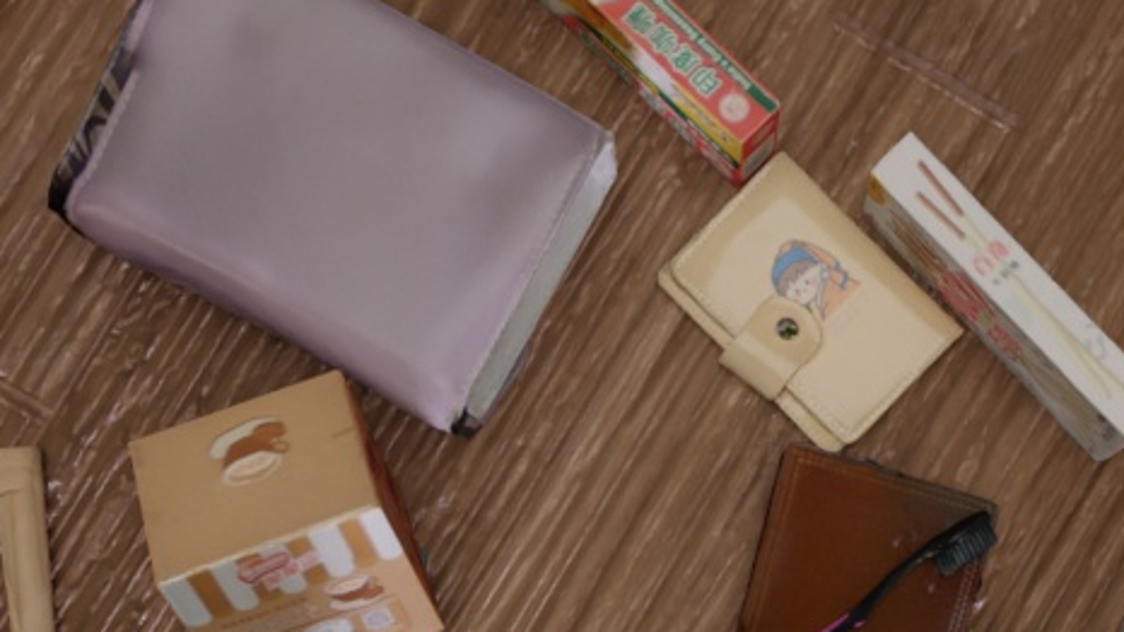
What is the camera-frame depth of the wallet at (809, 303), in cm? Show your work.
Opposite edges: (711, 218), (898, 399)
Actual size parallel to the image plane ≈ 11.5 cm
Apparent size = √((898 − 711)² + (399 − 218)²) = 260 px
Focal length ≈ 2210 px
Depth = focal length × actual size ÷ apparent size = 2210 × 11.5 ÷ 260 = 97.8 cm
